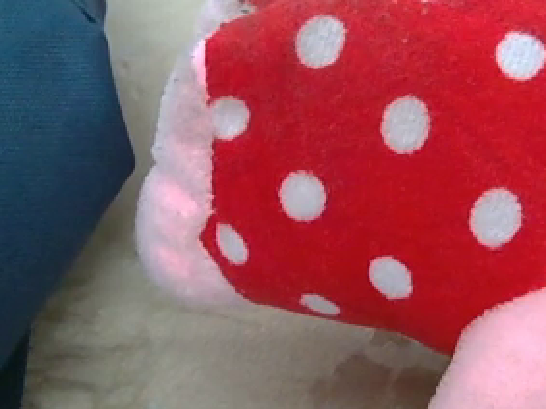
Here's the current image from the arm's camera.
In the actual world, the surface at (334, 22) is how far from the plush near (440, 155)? 2.7 cm
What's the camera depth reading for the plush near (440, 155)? 11.3 cm
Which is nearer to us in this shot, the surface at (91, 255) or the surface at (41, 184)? the surface at (41, 184)
